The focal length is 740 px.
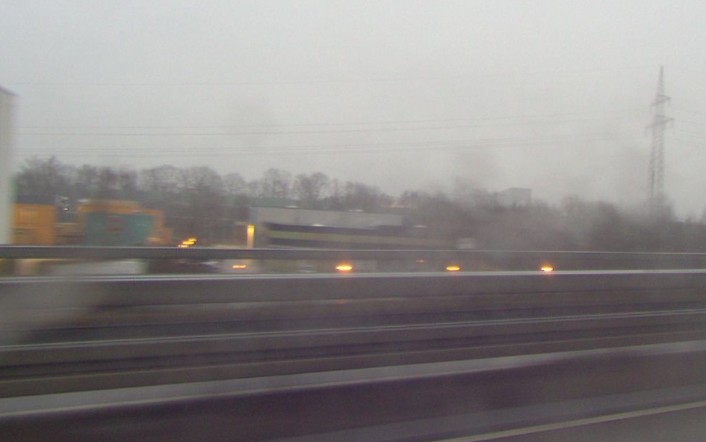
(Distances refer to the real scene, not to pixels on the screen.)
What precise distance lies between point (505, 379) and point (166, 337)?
3172 mm

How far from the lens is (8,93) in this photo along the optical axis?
234 ft

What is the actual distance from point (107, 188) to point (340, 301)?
48.0m

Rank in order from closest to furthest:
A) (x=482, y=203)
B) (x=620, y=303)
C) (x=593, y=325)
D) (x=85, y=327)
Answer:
(x=85, y=327) < (x=593, y=325) < (x=620, y=303) < (x=482, y=203)

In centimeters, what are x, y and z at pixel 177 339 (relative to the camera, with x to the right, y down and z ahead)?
(-127, 84, 550)

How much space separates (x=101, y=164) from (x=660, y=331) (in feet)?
157

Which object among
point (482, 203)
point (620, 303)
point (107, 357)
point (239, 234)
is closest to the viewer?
point (107, 357)

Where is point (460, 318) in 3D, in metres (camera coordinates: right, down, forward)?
(0.99, 0.86, 6.65)

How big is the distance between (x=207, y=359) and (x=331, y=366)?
3.29 feet

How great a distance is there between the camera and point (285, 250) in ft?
45.9

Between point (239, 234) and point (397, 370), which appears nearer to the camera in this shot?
point (397, 370)

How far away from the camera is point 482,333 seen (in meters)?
6.71

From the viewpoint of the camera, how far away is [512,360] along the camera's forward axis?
26.4ft

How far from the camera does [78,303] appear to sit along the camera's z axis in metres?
5.43

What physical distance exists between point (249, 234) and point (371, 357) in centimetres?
782

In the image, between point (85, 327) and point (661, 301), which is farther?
point (661, 301)

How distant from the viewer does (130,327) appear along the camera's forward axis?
6.09 metres

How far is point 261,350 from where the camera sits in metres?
5.78

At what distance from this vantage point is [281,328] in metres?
6.20

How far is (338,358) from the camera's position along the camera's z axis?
6065 millimetres

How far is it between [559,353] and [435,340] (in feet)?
6.92

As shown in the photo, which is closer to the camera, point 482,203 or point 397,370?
point 397,370

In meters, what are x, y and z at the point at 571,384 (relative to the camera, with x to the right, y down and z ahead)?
(2.07, 1.49, 6.79)
